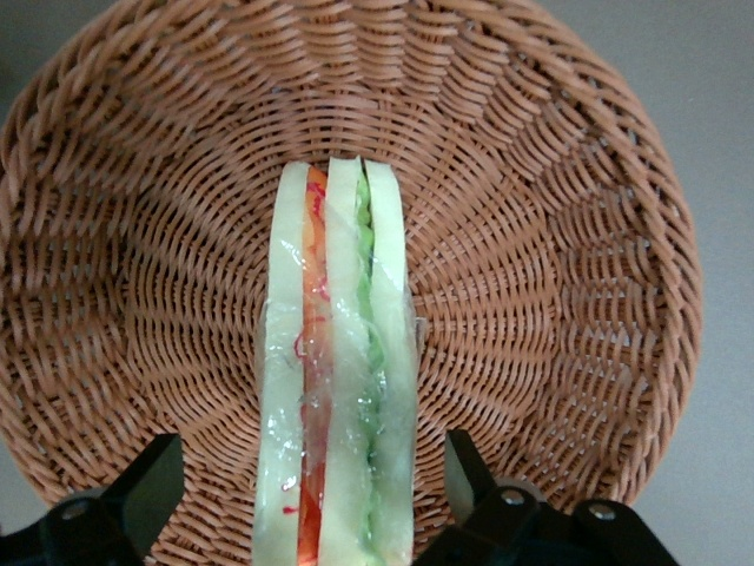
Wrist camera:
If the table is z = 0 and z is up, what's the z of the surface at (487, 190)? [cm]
It's 1.6 centimeters up.
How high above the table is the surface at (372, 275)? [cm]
Its height is 6.9 centimeters.
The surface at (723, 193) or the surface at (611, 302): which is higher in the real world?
The surface at (611, 302) is higher.
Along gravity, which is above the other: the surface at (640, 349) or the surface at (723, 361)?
It's the surface at (640, 349).
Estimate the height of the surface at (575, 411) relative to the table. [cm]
Its height is 3.0 centimeters.
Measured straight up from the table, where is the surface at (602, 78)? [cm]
It's 5.6 centimeters up.
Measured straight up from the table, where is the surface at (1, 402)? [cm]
Its height is 5.4 centimeters.
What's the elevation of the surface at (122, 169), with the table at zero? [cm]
It's 2.6 centimeters up.
